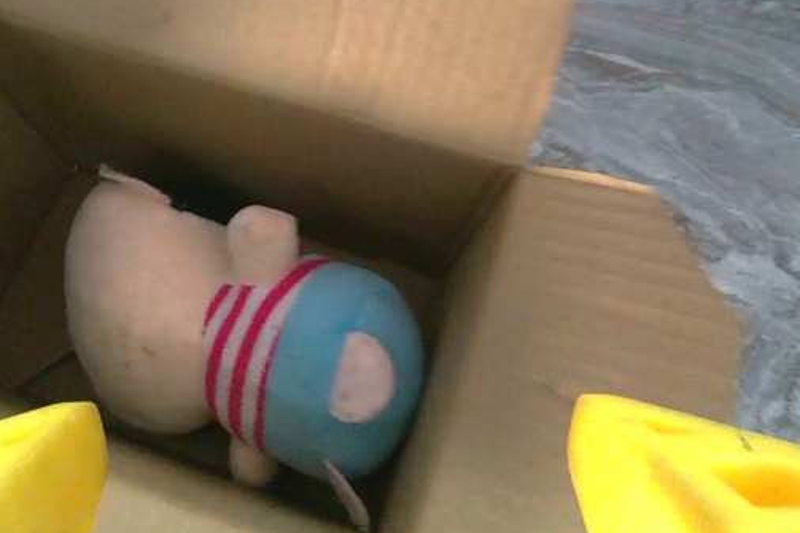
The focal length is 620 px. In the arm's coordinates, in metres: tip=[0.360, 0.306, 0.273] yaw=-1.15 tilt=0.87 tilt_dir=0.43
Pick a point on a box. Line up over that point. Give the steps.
Box: at (341, 58)
Going straight down, the gripper lands at: (343, 457)
Error right in the image ~ 0.002 m
Error up in the image ~ 0.121 m
Image right, in the arm's axes = (cos(yaw), sin(yaw)) = (cos(-1.15), sin(-1.15)) = (0.408, -0.913)
Image up, in the arm's axes = (-sin(yaw), cos(yaw)) = (0.913, 0.408)
Move = error right * image right + error up * image up = 0.002 * (0.408, -0.913) + 0.121 * (0.913, 0.408) = (0.111, 0.048) m
Goal = tip + move = (0.360, 0.306) + (0.111, 0.048) = (0.471, 0.354) m
Length of the move = sqrt(0.111**2 + 0.048**2) = 0.121 m
Lined up before moving (within 0.02 m)? 0.121 >= 0.02, so no
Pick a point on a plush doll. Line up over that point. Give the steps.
Plush doll: at (199, 320)
Going straight down, the gripper lands at: (343, 457)
Error right in the image ~ -0.055 m
Error up in the image ~ 0.051 m
Image right, in the arm's axes = (cos(yaw), sin(yaw)) = (cos(-1.15), sin(-1.15)) = (0.408, -0.913)
Image up, in the arm's axes = (-sin(yaw), cos(yaw)) = (0.913, 0.408)
Move = error right * image right + error up * image up = -0.055 * (0.408, -0.913) + 0.051 * (0.913, 0.408) = (0.024, 0.071) m
Goal = tip + move = (0.360, 0.306) + (0.024, 0.071) = (0.384, 0.377) m
Length of the move = sqrt(0.024**2 + 0.071**2) = 0.075 m
Lined up before moving (within 0.02 m)? 0.075 >= 0.02, so no
